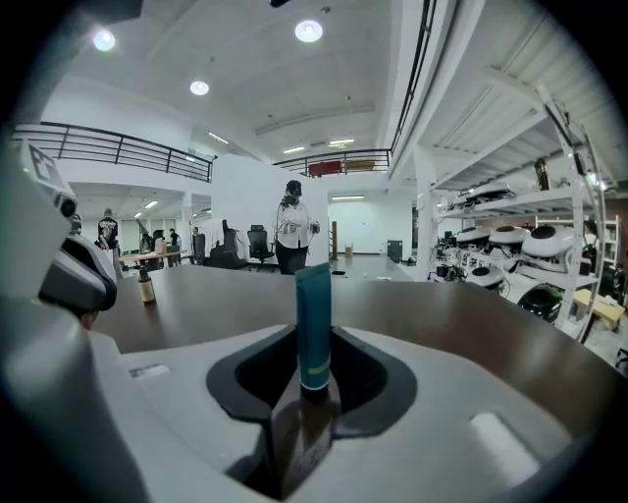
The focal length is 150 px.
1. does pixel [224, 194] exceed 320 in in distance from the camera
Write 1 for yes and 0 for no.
0
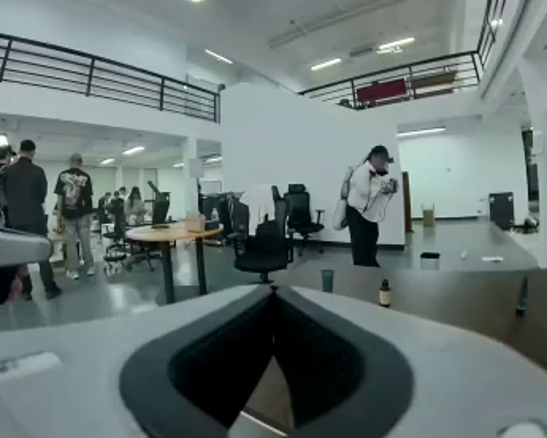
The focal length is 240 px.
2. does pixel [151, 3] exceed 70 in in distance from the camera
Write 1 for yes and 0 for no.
1
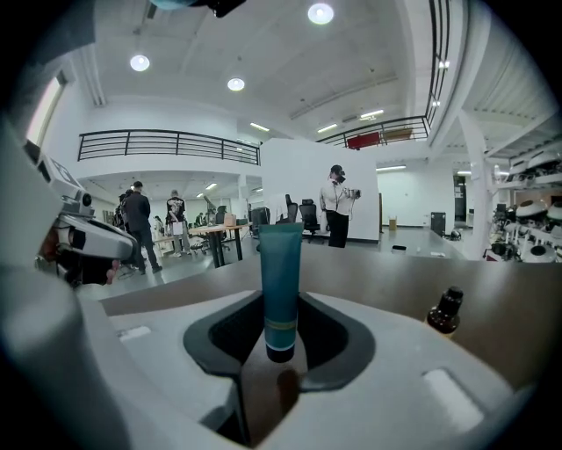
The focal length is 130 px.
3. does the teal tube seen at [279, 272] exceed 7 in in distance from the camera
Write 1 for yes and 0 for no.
0
